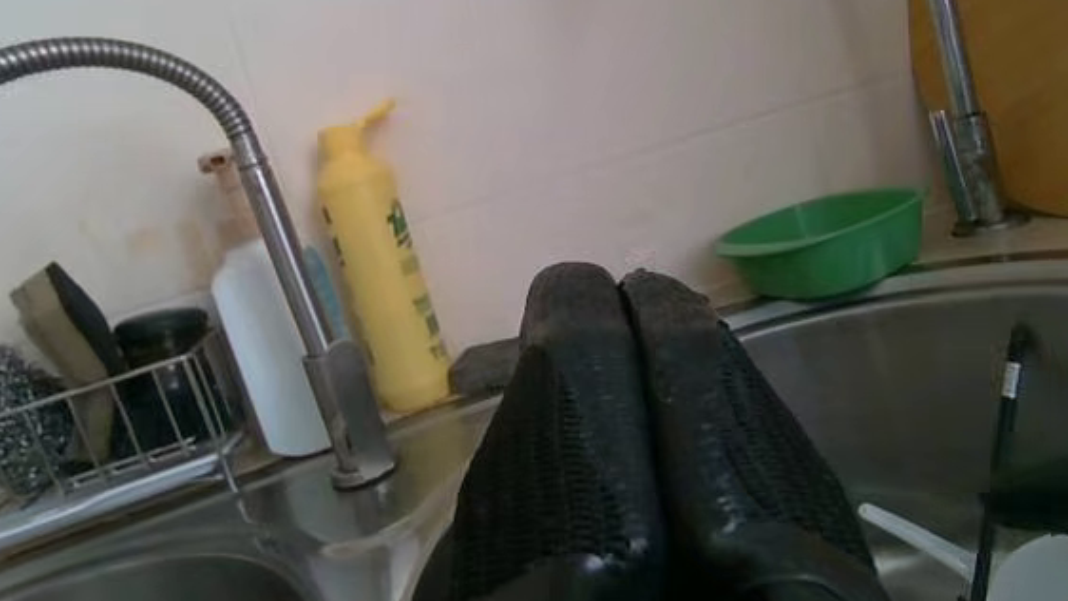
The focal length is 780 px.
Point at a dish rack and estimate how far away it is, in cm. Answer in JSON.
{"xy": [170, 447], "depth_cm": 44.0}
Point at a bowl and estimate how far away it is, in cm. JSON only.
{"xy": [827, 246], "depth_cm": 47.5}
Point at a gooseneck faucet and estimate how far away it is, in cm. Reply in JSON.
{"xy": [333, 366], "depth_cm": 40.7}
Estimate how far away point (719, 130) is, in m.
0.588
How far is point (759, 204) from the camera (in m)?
0.599
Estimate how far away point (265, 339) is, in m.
0.449
